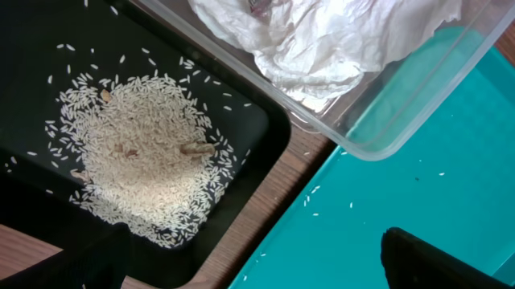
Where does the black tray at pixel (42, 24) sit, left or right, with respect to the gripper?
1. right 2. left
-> 2.
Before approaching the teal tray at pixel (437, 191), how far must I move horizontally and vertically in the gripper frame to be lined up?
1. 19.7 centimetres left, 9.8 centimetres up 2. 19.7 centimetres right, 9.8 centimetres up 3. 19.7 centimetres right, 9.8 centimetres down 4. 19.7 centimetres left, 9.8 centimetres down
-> 3.
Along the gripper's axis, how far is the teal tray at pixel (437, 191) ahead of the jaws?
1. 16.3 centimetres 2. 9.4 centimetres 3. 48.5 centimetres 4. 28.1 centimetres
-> 1.
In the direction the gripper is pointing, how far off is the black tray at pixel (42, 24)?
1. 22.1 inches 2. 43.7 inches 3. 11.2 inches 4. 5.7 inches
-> 4.
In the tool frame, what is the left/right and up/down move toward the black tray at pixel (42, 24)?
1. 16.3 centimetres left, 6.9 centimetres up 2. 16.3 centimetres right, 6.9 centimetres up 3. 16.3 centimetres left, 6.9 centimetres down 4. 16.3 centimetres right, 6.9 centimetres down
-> 1.
